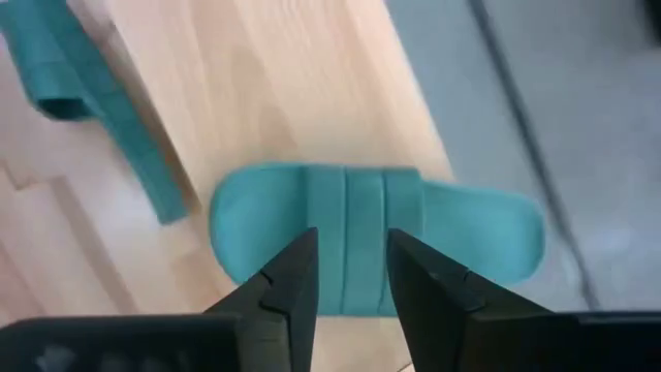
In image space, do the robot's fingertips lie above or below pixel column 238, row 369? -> The robot's fingertips appear above pixel column 238, row 369 in the image.
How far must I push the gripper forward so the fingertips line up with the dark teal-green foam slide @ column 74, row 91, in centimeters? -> That'd be 16.5 centimeters.
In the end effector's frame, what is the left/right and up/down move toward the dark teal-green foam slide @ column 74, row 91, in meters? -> It's 0.204 meters to the left and 0.032 meters up.
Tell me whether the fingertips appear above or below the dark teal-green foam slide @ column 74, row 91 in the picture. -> The fingertips appear below the dark teal-green foam slide @ column 74, row 91 in the picture.
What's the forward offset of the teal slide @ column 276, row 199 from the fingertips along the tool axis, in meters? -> 0.102 meters or so.
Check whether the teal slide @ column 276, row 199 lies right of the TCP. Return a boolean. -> False
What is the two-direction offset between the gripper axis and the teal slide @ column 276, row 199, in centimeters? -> The sideways and vertical offset from the gripper's axis to the teal slide @ column 276, row 199 is 4.4 centimeters to the left and 3.0 centimeters down.
